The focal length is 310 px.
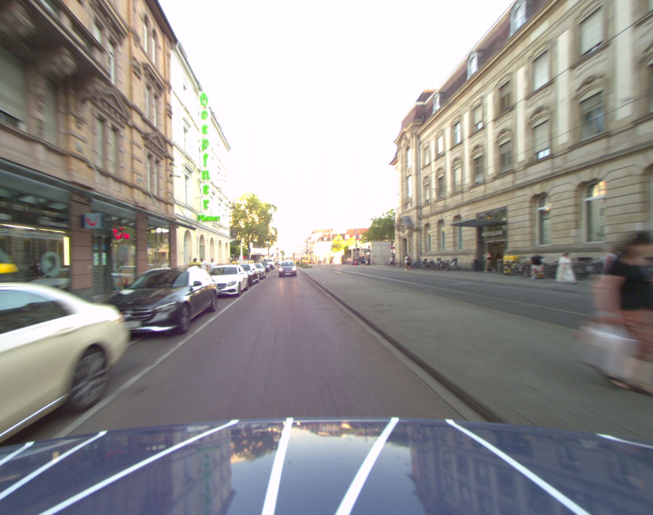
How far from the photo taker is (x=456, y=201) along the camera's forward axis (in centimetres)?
3293

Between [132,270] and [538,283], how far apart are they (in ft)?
64.5

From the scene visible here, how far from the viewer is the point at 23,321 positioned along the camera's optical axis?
2.54 metres

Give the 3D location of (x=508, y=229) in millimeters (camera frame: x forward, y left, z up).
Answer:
(25767, -13640, 2163)

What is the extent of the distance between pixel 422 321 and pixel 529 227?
20336mm

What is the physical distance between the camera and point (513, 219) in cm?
2508

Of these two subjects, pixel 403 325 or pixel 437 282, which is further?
pixel 437 282

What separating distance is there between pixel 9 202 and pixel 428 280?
2015 cm

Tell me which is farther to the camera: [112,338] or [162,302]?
[162,302]

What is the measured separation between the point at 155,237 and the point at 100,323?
535 inches

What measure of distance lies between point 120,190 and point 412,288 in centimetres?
1415

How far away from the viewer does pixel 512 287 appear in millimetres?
15678

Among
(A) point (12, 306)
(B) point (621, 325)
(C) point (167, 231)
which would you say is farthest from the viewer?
(C) point (167, 231)

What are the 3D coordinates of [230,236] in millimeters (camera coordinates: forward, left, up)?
(37190, 12029, 2553)

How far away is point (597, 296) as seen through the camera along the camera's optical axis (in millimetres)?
3300

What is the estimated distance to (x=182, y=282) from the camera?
27.7ft

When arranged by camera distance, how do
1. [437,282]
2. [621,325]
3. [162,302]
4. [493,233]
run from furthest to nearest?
[493,233], [437,282], [162,302], [621,325]

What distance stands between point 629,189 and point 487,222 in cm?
948

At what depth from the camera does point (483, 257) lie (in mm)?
29336

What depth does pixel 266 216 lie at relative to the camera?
63.5 metres

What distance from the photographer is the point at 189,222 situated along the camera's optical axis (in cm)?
2116

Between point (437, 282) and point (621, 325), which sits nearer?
point (621, 325)

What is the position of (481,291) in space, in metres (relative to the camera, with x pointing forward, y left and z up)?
(14.43, -6.57, -1.48)
